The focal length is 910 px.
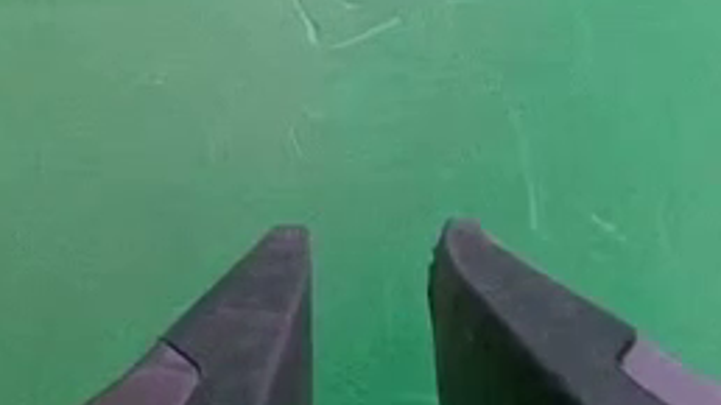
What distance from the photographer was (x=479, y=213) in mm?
137

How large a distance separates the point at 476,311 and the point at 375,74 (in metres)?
0.059

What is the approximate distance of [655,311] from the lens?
0.138 metres

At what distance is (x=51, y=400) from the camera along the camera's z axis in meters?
0.128

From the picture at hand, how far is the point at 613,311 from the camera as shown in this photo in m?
0.138

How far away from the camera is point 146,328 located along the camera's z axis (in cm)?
13.1

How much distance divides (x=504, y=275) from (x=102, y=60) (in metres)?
0.074

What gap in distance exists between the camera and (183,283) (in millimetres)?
132

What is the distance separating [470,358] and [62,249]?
0.223 ft

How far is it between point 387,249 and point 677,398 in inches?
2.76

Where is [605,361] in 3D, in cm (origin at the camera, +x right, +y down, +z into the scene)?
(1.9, 1.2, 7.4)

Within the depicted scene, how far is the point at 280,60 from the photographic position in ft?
0.448

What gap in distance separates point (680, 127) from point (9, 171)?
10.1 centimetres

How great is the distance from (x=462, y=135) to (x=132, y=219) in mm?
51

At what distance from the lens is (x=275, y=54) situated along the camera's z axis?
0.136 meters

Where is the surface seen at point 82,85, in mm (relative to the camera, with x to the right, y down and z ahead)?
(-42, -18, 133)

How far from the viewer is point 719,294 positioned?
140 mm

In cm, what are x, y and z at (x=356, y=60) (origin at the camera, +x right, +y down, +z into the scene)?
(-0.1, -2.2, 13.8)
